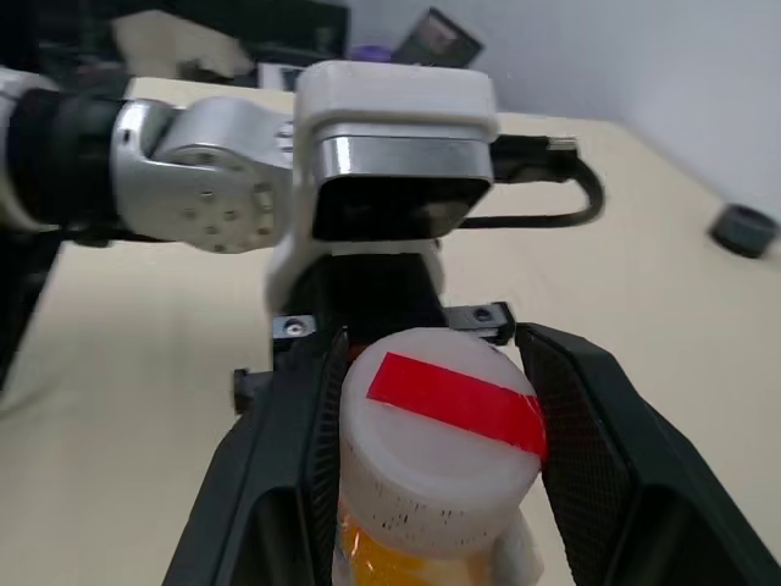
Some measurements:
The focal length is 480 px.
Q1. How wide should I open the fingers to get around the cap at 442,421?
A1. 3.5 centimetres

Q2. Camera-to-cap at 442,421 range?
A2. 8.2 centimetres

